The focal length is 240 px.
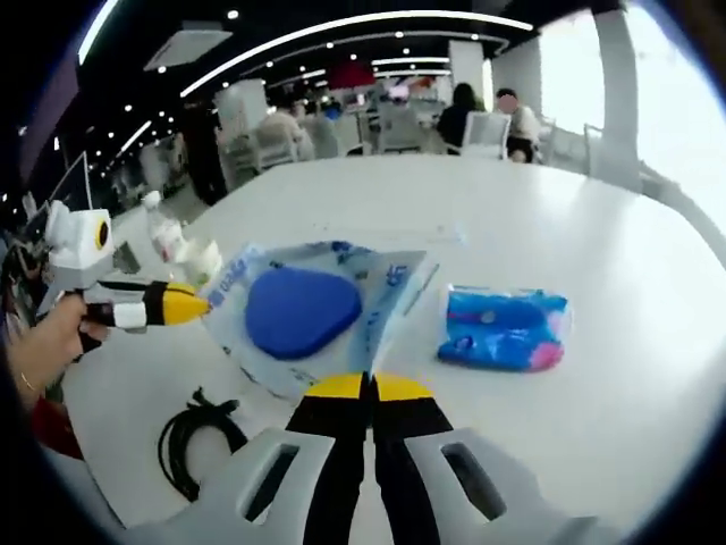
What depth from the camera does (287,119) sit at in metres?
2.28

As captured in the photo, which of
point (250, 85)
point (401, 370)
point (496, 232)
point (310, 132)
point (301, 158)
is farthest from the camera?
point (250, 85)

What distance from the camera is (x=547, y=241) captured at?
324 millimetres

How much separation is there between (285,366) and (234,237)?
15.83 inches

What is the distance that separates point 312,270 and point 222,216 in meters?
0.55

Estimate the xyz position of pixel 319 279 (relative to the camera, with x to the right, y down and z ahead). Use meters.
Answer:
(-0.038, 0.009, 0.187)

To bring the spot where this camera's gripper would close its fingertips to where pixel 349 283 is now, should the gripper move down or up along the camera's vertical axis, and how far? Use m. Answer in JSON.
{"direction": "up", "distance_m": 0.044}

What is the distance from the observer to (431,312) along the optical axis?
249 millimetres

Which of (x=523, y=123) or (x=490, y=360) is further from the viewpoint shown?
(x=523, y=123)

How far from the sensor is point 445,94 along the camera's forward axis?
4081mm

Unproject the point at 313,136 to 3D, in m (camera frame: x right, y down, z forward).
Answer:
(-0.547, -1.332, 2.143)

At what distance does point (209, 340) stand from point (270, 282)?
14.1 cm

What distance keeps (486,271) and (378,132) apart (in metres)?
2.74

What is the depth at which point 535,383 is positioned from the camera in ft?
0.53

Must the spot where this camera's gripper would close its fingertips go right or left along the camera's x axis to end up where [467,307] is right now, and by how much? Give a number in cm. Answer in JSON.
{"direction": "right", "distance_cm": 7.9}

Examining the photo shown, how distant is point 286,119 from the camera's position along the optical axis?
89.00 inches

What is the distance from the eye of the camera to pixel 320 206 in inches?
20.18

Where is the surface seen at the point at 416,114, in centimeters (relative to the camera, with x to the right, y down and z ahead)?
(55.6, -174.1, 228.4)

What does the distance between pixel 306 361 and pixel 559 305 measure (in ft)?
0.75

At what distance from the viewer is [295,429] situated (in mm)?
63

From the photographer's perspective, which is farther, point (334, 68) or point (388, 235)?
point (334, 68)

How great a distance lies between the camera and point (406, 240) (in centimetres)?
36.4

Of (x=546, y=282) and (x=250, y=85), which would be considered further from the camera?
(x=250, y=85)

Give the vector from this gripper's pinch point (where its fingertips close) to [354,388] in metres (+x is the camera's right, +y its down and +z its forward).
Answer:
(-0.017, -0.005, -0.036)

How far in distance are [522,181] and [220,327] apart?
0.75 metres

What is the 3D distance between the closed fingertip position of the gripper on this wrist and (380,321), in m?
0.03

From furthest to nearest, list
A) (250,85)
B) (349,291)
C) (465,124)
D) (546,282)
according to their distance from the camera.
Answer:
(250,85)
(465,124)
(546,282)
(349,291)
